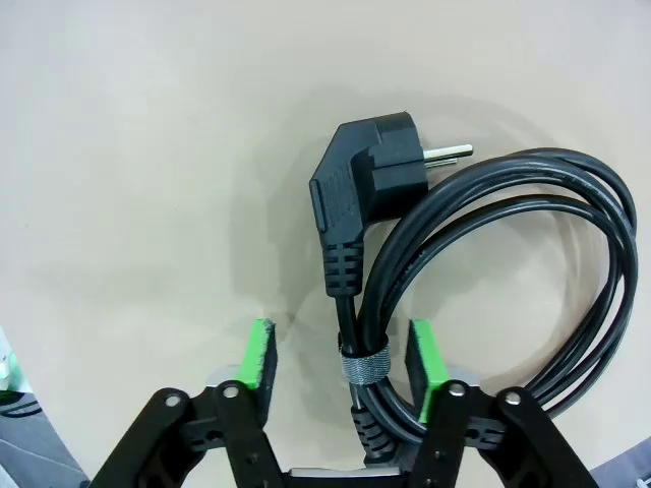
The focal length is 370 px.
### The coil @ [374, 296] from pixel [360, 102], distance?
7.4 cm.

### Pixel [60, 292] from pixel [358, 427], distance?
16.1 cm.

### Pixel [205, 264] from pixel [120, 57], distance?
10.0 cm.

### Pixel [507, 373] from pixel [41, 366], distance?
27.2 cm.

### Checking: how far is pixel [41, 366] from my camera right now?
16.8 cm.

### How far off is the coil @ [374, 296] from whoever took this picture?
12.2 cm.

